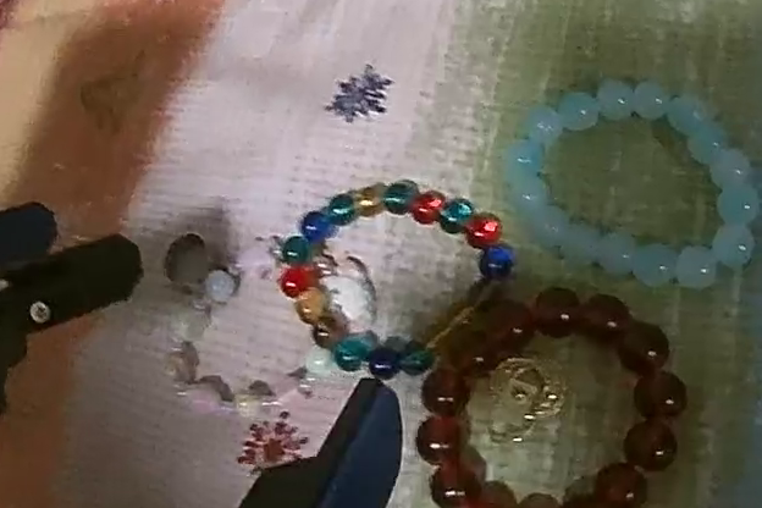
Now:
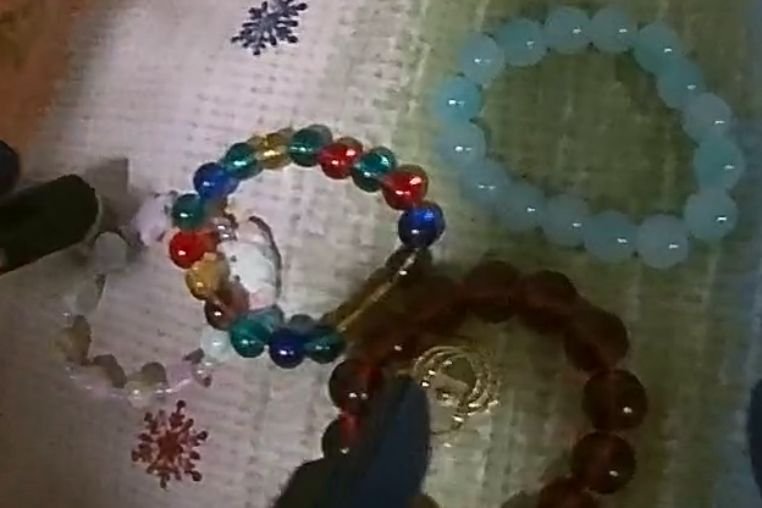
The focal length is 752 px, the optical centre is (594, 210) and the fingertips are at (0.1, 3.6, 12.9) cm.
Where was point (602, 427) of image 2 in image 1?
[650, 417]
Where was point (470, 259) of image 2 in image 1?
[539, 287]
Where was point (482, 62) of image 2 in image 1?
[545, 127]
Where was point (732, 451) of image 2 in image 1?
[757, 434]
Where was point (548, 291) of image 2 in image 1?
[604, 311]
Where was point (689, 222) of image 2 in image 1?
[716, 252]
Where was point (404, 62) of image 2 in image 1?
[479, 128]
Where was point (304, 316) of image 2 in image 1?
[397, 338]
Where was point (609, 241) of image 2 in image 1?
[653, 269]
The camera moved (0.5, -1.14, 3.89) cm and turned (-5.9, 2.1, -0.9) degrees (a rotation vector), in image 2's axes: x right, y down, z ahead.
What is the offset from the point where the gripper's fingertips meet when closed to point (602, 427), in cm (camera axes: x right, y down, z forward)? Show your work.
In image 1: (650, 417)
Lens distortion: small
With the camera's turn undone = (650, 417) rotated by (5.9, -2.1, 0.9) degrees = (619, 336)
Shift in y = 336 - 427 = -91 px
Pixels from centre = 336 - 210 = 126 px
Depth = (focal length * move down - pixels from centre * move ahead) / shift = (752 * (-1.14) - 126 * 3.89) / (-91) = (-857.28 - 490.14) / (-91) = -1347.42 / (-91) = 14.8 cm
Right of the camera = (x - centre x) * depth / focal length = (602 - 594) * 14.8 / 752 = 0.2 cm
Down from the camera = (y - centre y) * depth / focal length = (427 - 210) * 14.8 / 752 = 4.3 cm
Offset = (right, down, depth) - fingertips = (0.2, 4.3, 14.8) - (0.1, 3.6, 12.9) = (0.1, 0.7, 1.9) cm
If I closed now, would that point be between the fingertips? no
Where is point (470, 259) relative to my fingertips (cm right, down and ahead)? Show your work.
In image 1: (539, 287)
Lens distortion: small
With the camera's turn undone = (539, 287) rotated by (5.9, -2.1, 0.9) degrees = (511, 208)
Shift in y = 208 - 259 = -51 px
Pixels from centre = 208 - 210 = -2 px
Depth = (focal length * move down - pixels from centre * move ahead) / shift = (752 * (-1.14) - (-2) * 3.89) / (-51) = (-857.28 - (-7.78)) / (-51) = -849.5 / (-51) = 16.7 cm
Right of the camera = (x - centre x) * depth / focal length = (470 - 594) * 16.7 / 752 = -2.8 cm
Down from the camera = (y - centre y) * depth / focal length = (259 - 210) * 16.7 / 752 = 1.1 cm
Offset = (right, down, depth) - fingertips = (-2.8, 1.1, 16.7) - (0.1, 3.6, 12.9) = (-2.9, -2.5, 3.8) cm
If I closed now, would that point be between the fingertips? no
